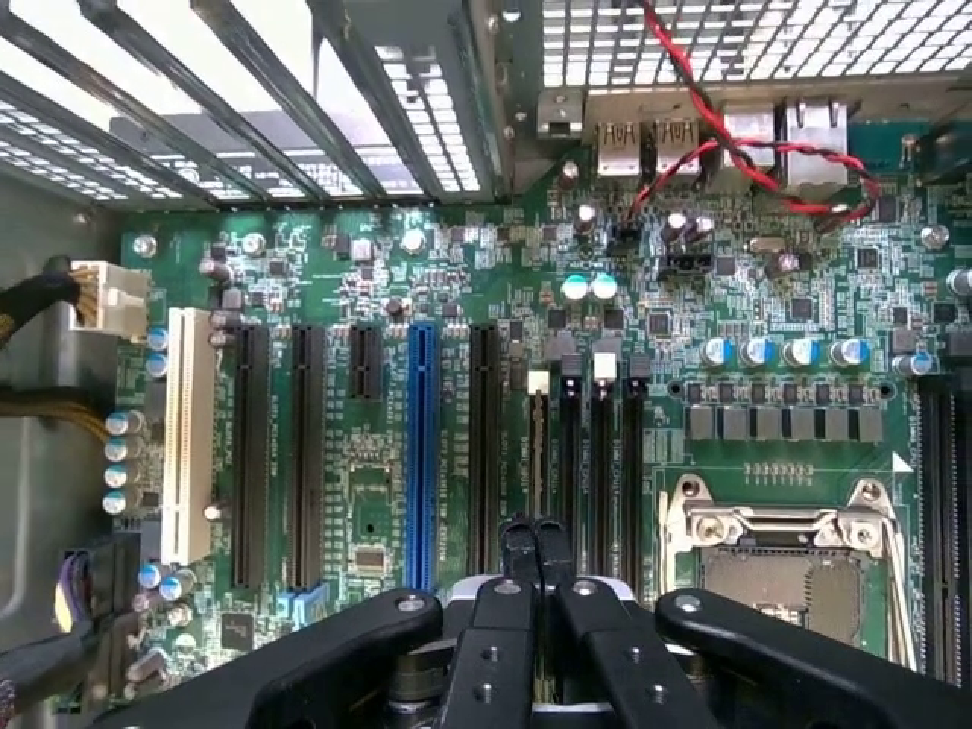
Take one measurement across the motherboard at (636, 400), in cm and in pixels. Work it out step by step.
Real size ~ 27.5 cm
Edge pixels: (120, 409), (939, 395)
Apparent size = sqrt((939 - 120)**2 + (409 - 395)**2) = 819 px
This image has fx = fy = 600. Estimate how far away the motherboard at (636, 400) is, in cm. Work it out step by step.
Depth = focal length * real size / apparent size = 600 * 27.5 / 819 = 20.1 cm
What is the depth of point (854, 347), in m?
0.184
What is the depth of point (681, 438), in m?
0.196
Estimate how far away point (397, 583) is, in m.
0.204
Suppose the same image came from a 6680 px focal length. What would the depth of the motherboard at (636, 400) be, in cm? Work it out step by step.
Depth = focal length * real size / apparent size = 6680 * 27.5 / 819 = 224.3 cm
